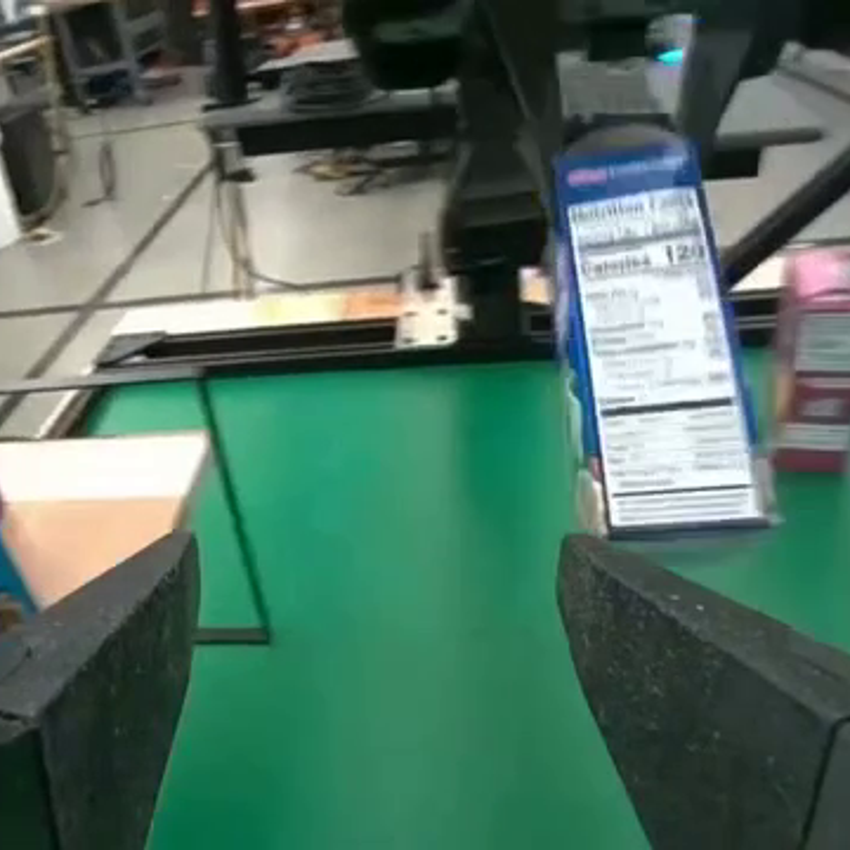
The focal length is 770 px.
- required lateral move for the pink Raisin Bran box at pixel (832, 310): Right
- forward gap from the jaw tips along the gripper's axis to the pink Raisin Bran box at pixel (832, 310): 13.2 in
